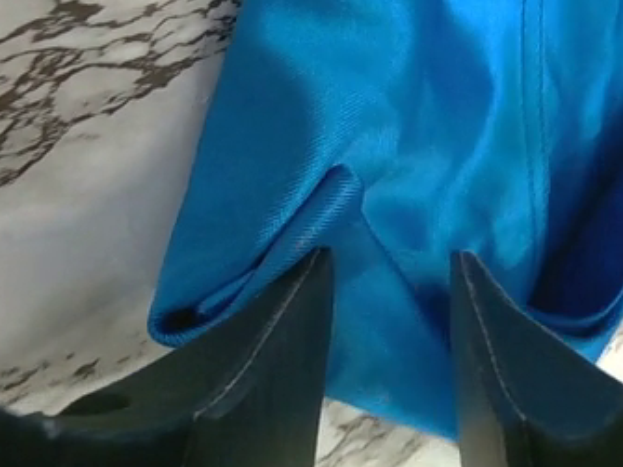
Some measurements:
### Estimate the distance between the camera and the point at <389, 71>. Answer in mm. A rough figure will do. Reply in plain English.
The point at <389, 71> sits about 160 millimetres away.

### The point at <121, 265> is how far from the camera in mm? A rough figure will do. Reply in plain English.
Its depth is about 149 millimetres.

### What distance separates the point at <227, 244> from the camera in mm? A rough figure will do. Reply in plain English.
It's roughly 154 millimetres from the lens.

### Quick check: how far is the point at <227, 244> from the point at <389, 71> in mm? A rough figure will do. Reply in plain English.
I'd say 51 millimetres.

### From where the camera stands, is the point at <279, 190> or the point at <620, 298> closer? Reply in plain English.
That would be the point at <279, 190>.

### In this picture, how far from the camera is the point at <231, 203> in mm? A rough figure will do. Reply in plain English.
Around 151 millimetres.

